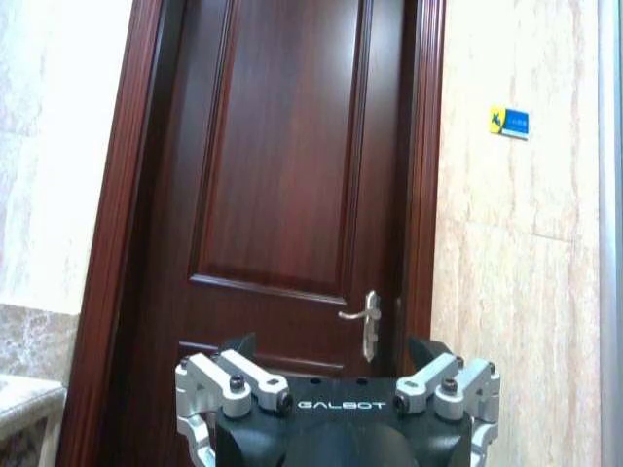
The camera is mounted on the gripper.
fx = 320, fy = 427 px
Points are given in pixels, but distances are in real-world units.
distance between the spot at pixel (570, 333) and the spot at pixel (461, 233)	36.8 cm
range to the spot at pixel (37, 441)	65.5 cm
the spot at pixel (37, 441) to the spot at pixel (388, 263) dist	87.6 cm
